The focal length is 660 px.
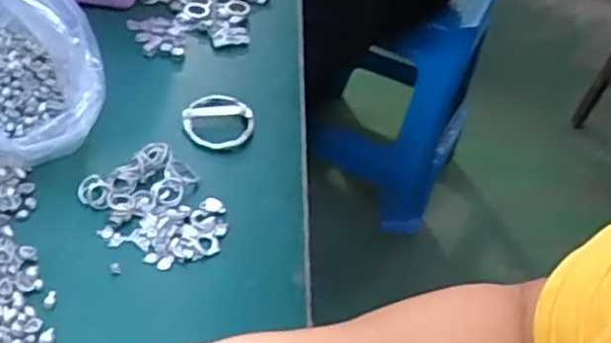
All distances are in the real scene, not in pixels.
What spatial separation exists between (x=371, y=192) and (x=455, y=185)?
260mm

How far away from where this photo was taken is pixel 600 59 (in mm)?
1767

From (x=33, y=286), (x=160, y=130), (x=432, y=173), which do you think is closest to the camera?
(x=33, y=286)

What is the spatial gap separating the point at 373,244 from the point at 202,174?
3.151 feet

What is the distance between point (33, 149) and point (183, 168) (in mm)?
116

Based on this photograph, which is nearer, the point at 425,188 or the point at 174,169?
the point at 174,169

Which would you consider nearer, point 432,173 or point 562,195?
point 432,173

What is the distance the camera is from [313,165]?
1361 mm

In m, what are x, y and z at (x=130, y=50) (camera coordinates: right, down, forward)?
(-0.164, -0.113, 0.600)

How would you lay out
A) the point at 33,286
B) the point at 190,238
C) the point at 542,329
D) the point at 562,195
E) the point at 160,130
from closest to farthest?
the point at 542,329, the point at 33,286, the point at 190,238, the point at 160,130, the point at 562,195

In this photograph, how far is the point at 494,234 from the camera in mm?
1483

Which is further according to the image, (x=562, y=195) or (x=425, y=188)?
(x=562, y=195)

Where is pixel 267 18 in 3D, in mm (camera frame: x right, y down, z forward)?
(-41, -156, 677)

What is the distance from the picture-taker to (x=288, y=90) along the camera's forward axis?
1.999 feet

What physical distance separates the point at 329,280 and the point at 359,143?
0.30 metres

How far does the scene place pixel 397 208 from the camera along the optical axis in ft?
4.71

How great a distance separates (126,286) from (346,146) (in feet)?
3.10

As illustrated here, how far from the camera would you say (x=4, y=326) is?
376 mm

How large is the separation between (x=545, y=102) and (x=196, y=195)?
1404mm

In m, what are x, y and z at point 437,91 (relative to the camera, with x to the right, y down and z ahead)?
(0.233, -0.146, 1.270)

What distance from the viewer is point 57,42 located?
1.685ft

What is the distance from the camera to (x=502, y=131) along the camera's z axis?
1663mm

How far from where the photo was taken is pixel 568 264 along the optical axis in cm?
34.2
